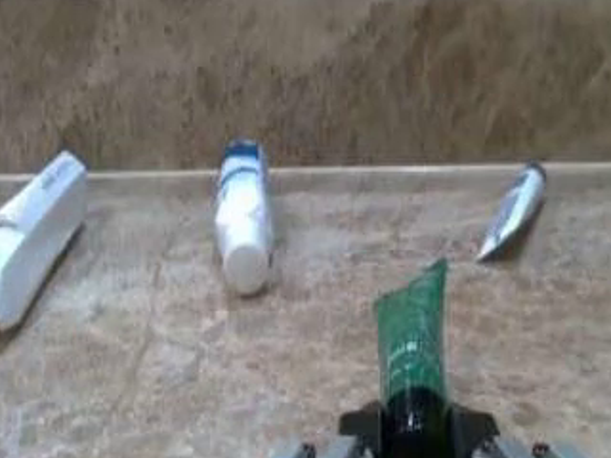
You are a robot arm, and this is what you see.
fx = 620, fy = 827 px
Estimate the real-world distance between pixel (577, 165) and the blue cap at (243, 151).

285 millimeters.

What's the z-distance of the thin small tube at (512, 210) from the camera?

404 millimeters.

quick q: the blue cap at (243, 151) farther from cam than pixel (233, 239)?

Yes.

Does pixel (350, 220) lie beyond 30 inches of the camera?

No.

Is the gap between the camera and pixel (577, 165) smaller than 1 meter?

Yes.

